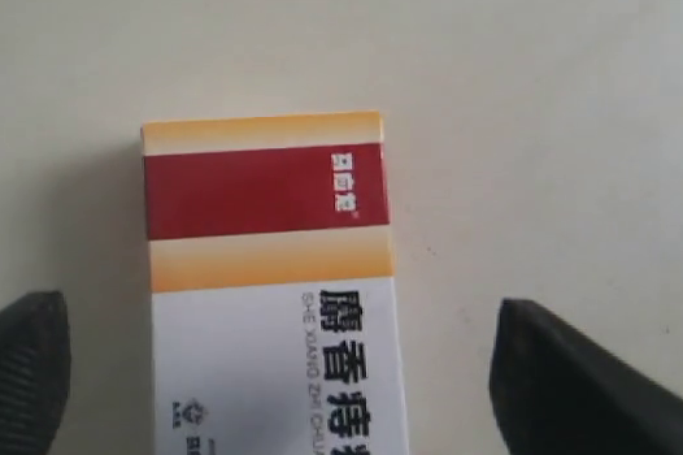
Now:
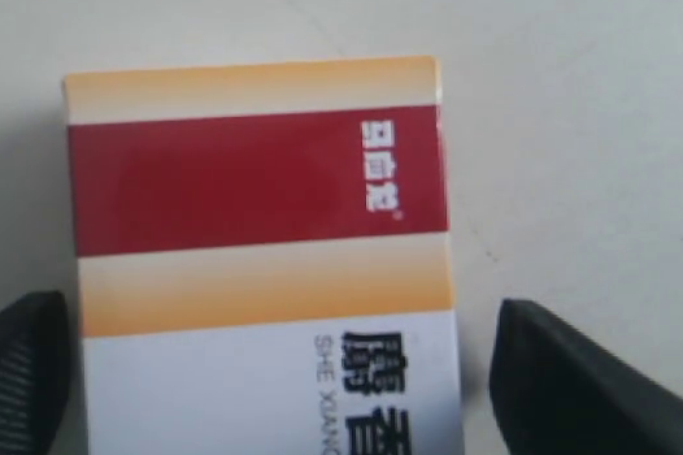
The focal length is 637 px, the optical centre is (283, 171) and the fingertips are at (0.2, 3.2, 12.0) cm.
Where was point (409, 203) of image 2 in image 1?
[363, 206]
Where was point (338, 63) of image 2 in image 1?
[315, 115]
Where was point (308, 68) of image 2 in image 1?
[296, 119]
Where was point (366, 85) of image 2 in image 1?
[334, 130]
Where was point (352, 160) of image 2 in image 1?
[325, 178]
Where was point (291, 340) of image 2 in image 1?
[287, 295]
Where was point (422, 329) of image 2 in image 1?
[372, 289]
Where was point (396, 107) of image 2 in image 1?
[354, 144]
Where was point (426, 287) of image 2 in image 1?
[374, 261]
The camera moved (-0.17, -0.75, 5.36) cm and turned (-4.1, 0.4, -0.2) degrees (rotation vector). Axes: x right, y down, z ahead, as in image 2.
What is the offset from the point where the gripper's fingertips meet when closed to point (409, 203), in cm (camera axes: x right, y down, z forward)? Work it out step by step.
Match in image 1: (363, 206)
Lens distortion: small
Without the rotation = (363, 206) rotated by (4.1, -0.4, 0.2) degrees = (358, 161)
Disparity in x = 358 - 409 = -51 px
Pixels from centre = 358 - 283 = 75 px
Depth = (focal length × move right - pixels from centre × move ahead) / disparity = (637 × (-0.17) - 75 × 5.36) / (-51) = (-108.29 - 402) / (-51) = -510.29 / (-51) = 10.0 cm
Right of the camera = (x - centre x) × depth / focal length = (409 - 283) × 10.0 / 637 = 2.0 cm
Down from the camera = (y - centre y) × depth / focal length = (203 - 171) × 10.0 / 637 = 0.5 cm
From the fingertips = (right, down, depth) - fingertips = (2.0, 0.5, 10.0) - (0.2, 3.2, 12.0) = (1.8, -2.7, -2.0) cm
Would the fingertips close on that exact spot? no
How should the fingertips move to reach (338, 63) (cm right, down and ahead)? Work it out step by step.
Match in image 1: (315, 115)
Lens distortion: small
Without the rotation = (315, 115) rotated by (4.1, -0.4, 0.2) degrees = (311, 69)
Disparity in x = 311 - 338 = -27 px
Pixels from centre = 311 - 283 = 28 px
Depth = (focal length × move right - pixels from centre × move ahead) / disparity = (637 × (-0.17) - 28 × 5.36) / (-27) = (-108.29 - 150.08) / (-27) = -258.37 / (-27) = 9.6 cm
Right of the camera = (x - centre x) × depth / focal length = (338 - 283) × 9.6 / 637 = 0.8 cm
Down from the camera = (y - centre y) × depth / focal length = (63 - 171) × 9.6 / 637 = -1.6 cm
From the fingertips = (right, down, depth) - fingertips = (0.8, -1.6, 9.6) - (0.2, 3.2, 12.0) = (0.6, -4.8, -2.4) cm
Would the fingertips close on that exact spot? no
